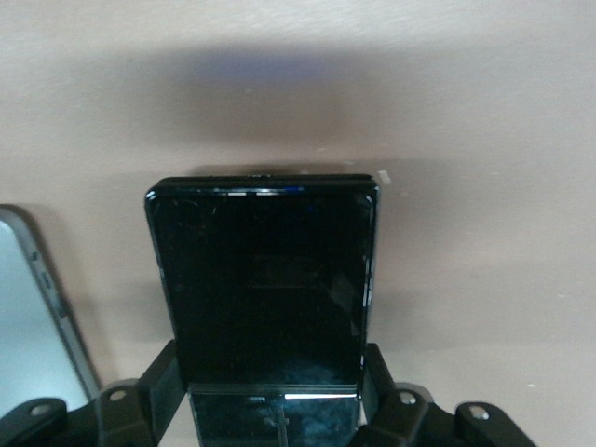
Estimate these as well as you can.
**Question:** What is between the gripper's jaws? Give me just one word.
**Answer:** Phone

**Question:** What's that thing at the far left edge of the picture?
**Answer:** It looks like a phone or tablet with rounded corners and a grey edge, only partly in view.

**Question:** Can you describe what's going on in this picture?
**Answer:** A dark, glossy device stands between two black gripper fingers at the bottom of the view. Behind it is a plain, pale beige surface with soft shadows and a few small specks. Part of another slim device with a grey edge shows on the left.

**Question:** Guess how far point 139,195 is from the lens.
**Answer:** roughly 138 mm

